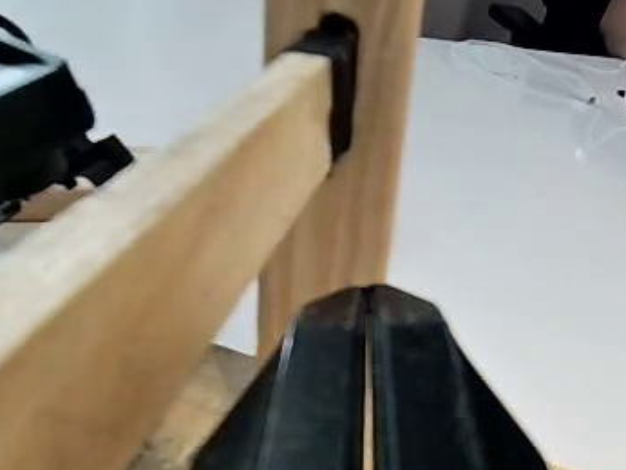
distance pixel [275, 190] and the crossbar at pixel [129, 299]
48 millimeters
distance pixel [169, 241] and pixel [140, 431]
28 millimeters
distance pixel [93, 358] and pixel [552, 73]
771 millimeters
